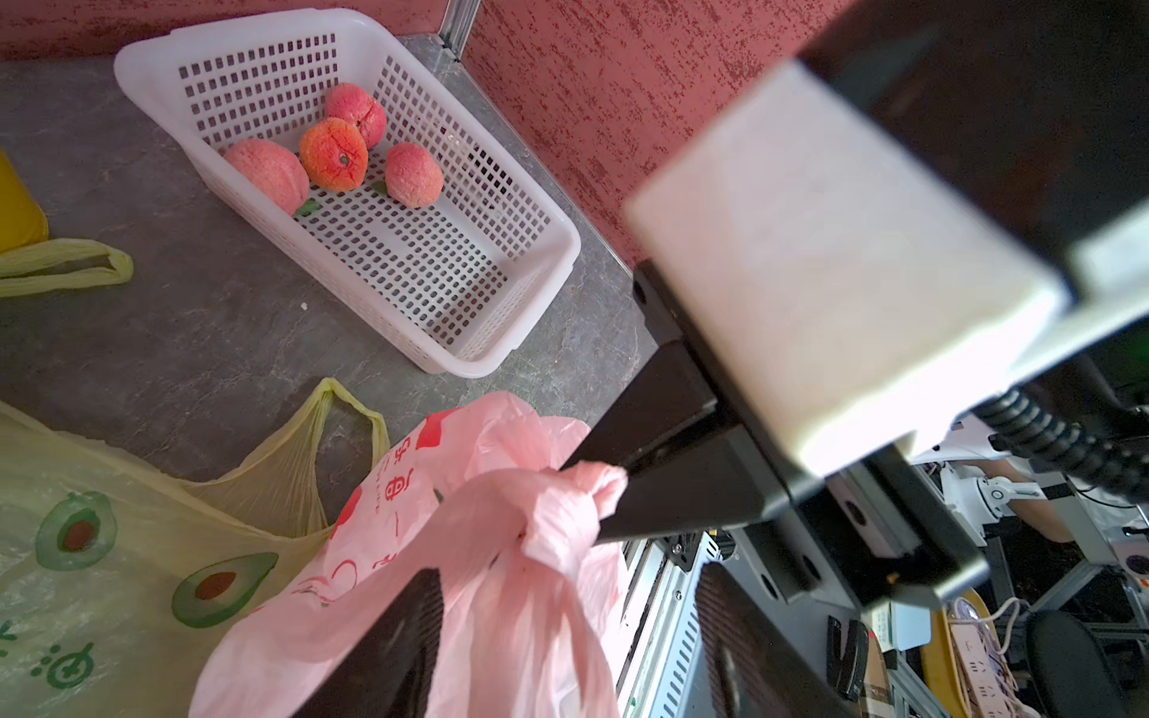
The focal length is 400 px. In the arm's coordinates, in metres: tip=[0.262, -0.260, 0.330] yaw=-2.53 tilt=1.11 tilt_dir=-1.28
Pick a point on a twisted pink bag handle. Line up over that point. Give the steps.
Twisted pink bag handle: pixel (606, 492)
Going straight down, the gripper lands at: (356, 606)
Gap right in the picture ≈ 0.005 m
Gap up in the picture ≈ 0.019 m
Picture right, in the arm's axes = (cos(yaw), sin(yaw)) = (cos(-2.53), sin(-2.53)) = (-0.819, -0.574)
Picture up, in the arm's axes = (-sin(yaw), cos(yaw)) = (0.574, -0.819)
Move = gap right × picture right + gap up × picture up = 0.005 × (-0.819, -0.574) + 0.019 × (0.574, -0.819) = (0.007, -0.018) m
Goal = tip + move = (0.262, -0.260) + (0.007, -0.018) = (0.269, -0.278) m
Distance to move = √(0.007² + (-0.018)²) = 0.019 m
Lined up before the move (within 0.02 m)? 0.019 < 0.02, so yes
